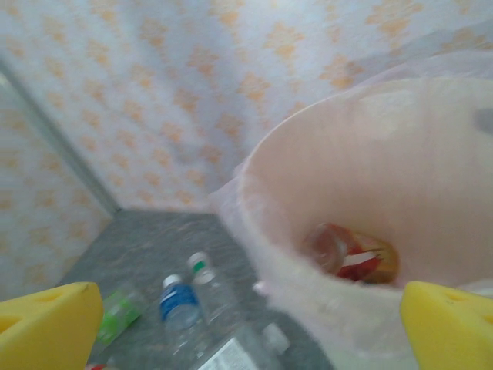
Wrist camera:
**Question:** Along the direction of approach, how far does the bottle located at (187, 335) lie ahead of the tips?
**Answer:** Approx. 23.5 centimetres.

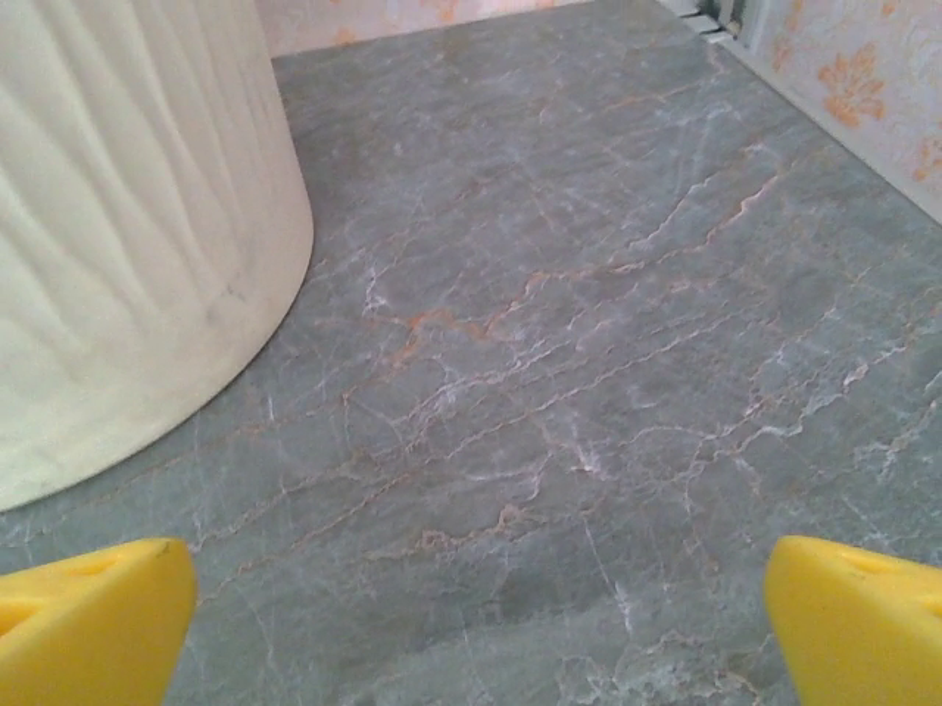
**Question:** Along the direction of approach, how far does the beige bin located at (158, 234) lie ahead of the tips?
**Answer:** Approx. 8.1 centimetres.

